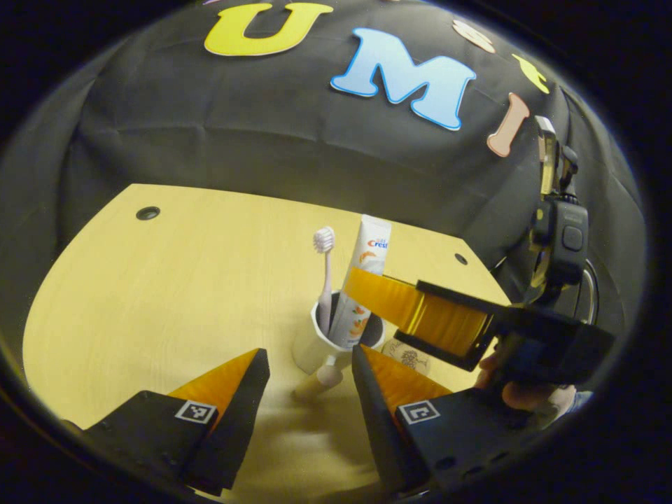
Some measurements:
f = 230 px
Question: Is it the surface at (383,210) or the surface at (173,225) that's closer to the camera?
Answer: The surface at (173,225) is the nearer one.

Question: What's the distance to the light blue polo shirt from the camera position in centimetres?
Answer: No light blue polo shirt in view, so I can't say.

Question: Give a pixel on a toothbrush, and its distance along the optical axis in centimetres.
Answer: (325,304), 21 centimetres

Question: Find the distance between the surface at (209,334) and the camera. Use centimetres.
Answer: Roughly 24 centimetres from the viewpoint.

